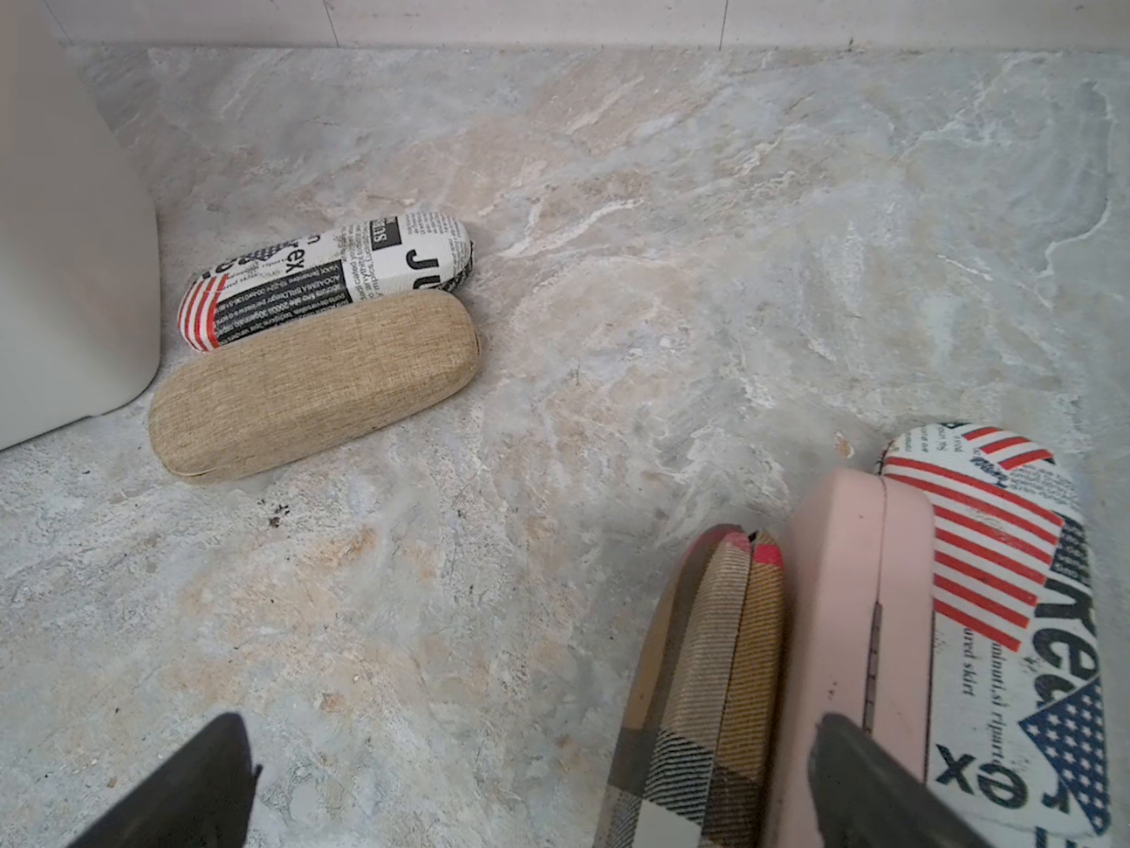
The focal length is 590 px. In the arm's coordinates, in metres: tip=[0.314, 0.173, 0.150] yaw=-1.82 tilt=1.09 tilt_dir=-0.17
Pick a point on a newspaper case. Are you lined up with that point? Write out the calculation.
Newspaper case: at (325, 277)
Spot straight below the gripper: (578, 803)
Offset right in the picture ~ -0.120 m
Offset up in the picture ~ 0.214 m
Picture right, in the arm's axes = (cos(yaw), sin(yaw)) = (cos(-1.82), sin(-1.82)) = (-0.247, -0.969)
Picture up, in the arm's axes = (-sin(yaw), cos(yaw)) = (0.969, -0.247)
Move = offset right * picture right + offset up * picture up = -0.120 * (-0.247, -0.969) + 0.214 * (0.969, -0.247) = (0.237, 0.063) m
Goal = tip + move = (0.314, 0.173) + (0.237, 0.063) = (0.551, 0.236) m
Length of the move = sqrt(0.237**2 + 0.063**2) = 0.245 m
Lined up (within 0.02 m)? 0.245 >= 0.02, so no
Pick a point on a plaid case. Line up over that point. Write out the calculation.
Plaid case: at (700, 712)
Spot straight below the gripper: (578, 803)
Offset right in the picture ~ 0.039 m
Offset up in the picture ~ 0.017 m
Picture right, in the arm's axes = (cos(yaw), sin(yaw)) = (cos(-1.82), sin(-1.82)) = (-0.247, -0.969)
Picture up, in the arm's axes = (-sin(yaw), cos(yaw)) = (0.969, -0.247)
Move = offset right * picture right + offset up * picture up = 0.039 * (-0.247, -0.969) + 0.017 * (0.969, -0.247) = (0.007, -0.042) m
Goal = tip + move = (0.314, 0.173) + (0.007, -0.042) = (0.321, 0.131) m
Length of the move = sqrt(0.007**2 + (-0.042)**2) = 0.043 m
Lined up before the move (within 0.02 m)? 0.043 >= 0.02, so no
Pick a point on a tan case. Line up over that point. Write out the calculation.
Tan case: at (316, 384)
Spot straight below the gripper: (578, 803)
Offset right in the picture ~ -0.113 m
Offset up in the picture ~ 0.151 m
Picture right, in the arm's axes = (cos(yaw), sin(yaw)) = (cos(-1.82), sin(-1.82)) = (-0.247, -0.969)
Picture up, in the arm's axes = (-sin(yaw), cos(yaw)) = (0.969, -0.247)
Move = offset right * picture right + offset up * picture up = -0.113 * (-0.247, -0.969) + 0.151 * (0.969, -0.247) = (0.174, 0.072) m
Goal = tip + move = (0.314, 0.173) + (0.174, 0.072) = (0.488, 0.245) m
Length of the move = sqrt(0.174**2 + 0.072**2) = 0.188 m
Lined up before the move (within 0.02 m)? 0.188 >= 0.02, so no
